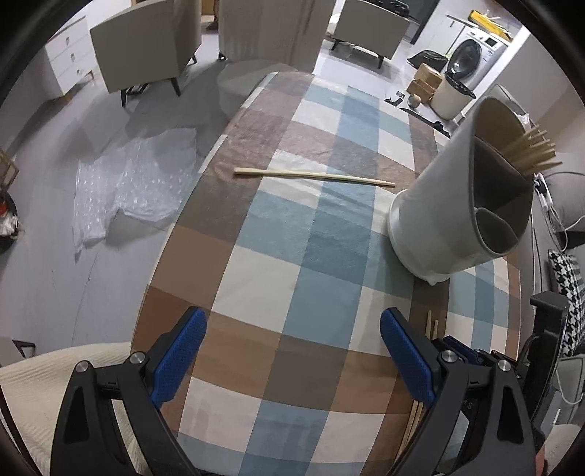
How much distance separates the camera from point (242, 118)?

Estimated at 25.2 centimetres.

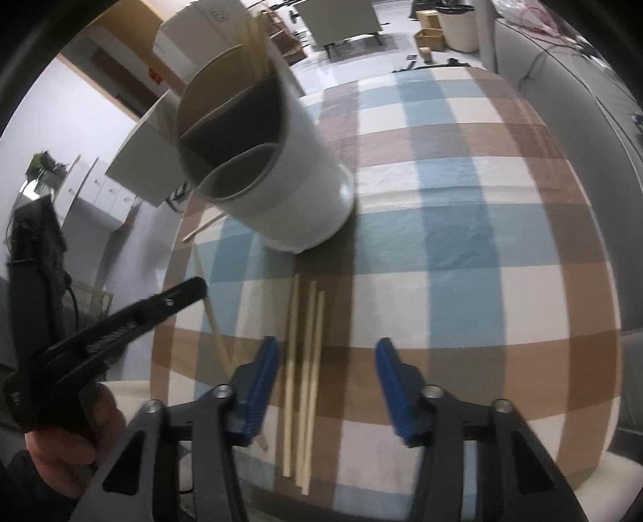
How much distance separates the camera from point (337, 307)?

Estimated at 21.2 centimetres.

